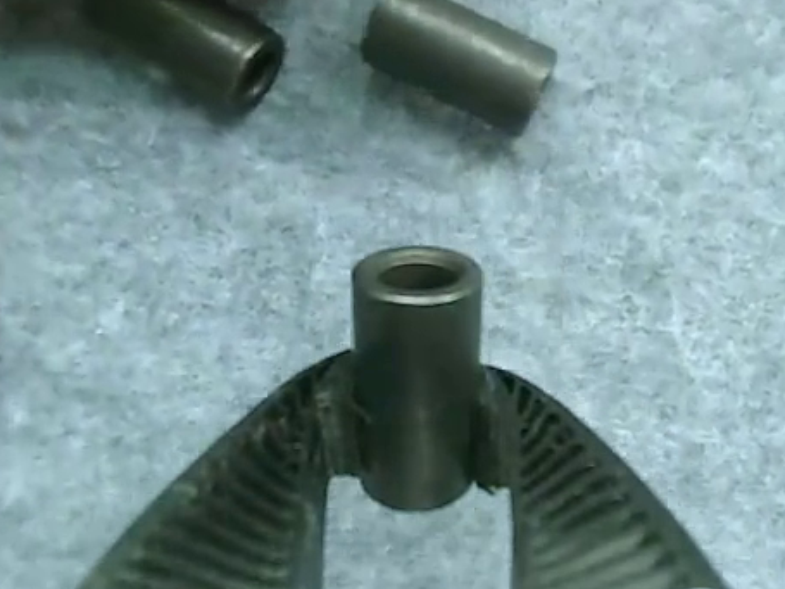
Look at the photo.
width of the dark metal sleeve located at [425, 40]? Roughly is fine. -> From the image, the width of the dark metal sleeve located at [425, 40] is estimated at 2 cm.
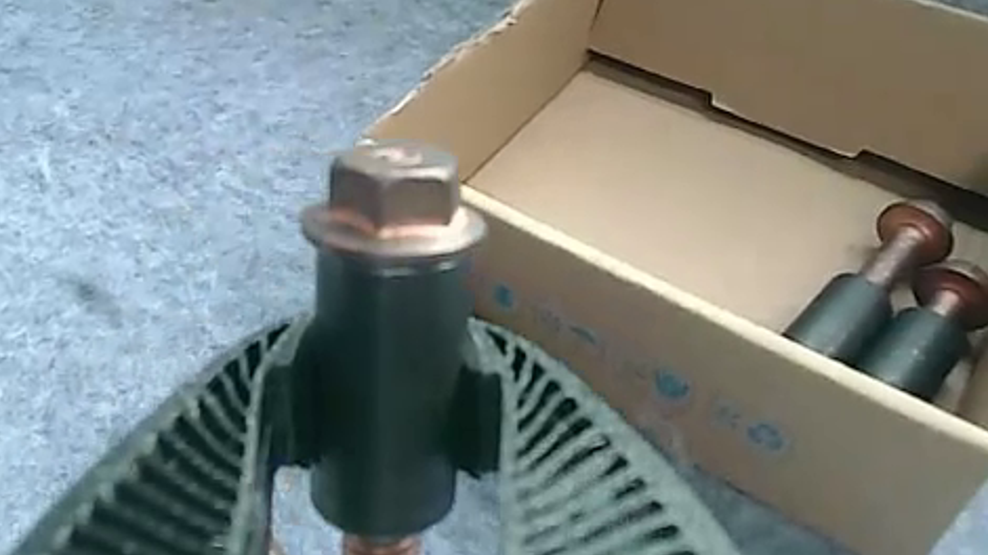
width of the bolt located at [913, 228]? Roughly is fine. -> From the image, the width of the bolt located at [913, 228] is estimated at 2 cm.
